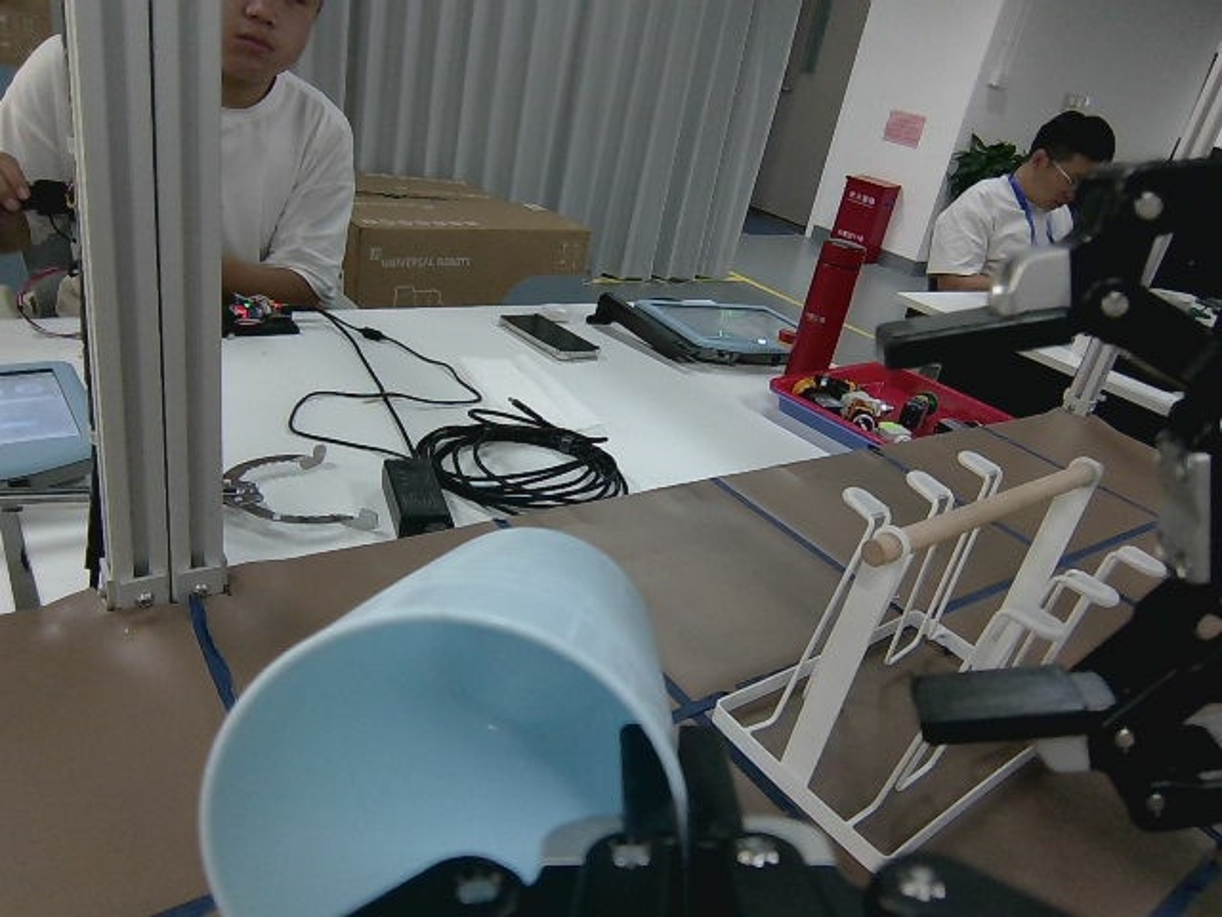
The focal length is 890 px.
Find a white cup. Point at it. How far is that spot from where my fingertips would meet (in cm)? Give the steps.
Where the fingertips would meet: at (684, 779), depth ≈ 16.0 cm
White cup: at (443, 725), depth ≈ 20.9 cm
Forward = object depth - fingertip depth = 20.9 - 16.0 = 4.9 cm
Right of the fingertips ≈ -5.3 cm
Down from the fingertips ≈ 0.5 cm
Total distance = sqrt(forward^2 + right^2 + down^2) = sqrt(4.9^2 + (-5.3)^2 + 0.5^2) = 7.2 cm
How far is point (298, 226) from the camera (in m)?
1.516
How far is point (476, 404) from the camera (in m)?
1.086
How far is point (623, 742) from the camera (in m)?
0.153
